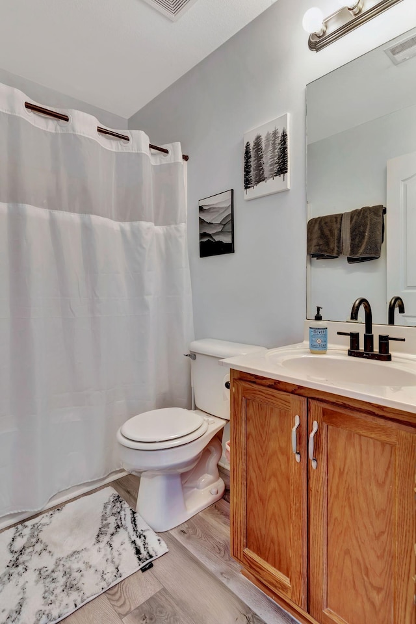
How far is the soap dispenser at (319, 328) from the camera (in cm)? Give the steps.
Opposite edges: (318, 306), (318, 354)
Physical span: about 18.7 cm
Apparent span = 354 - 306 = 48 px
Focal length: about 320 px
Depth = focal length * physical span / apparent span = 320 * 18.7 / 48 = 124.7 cm
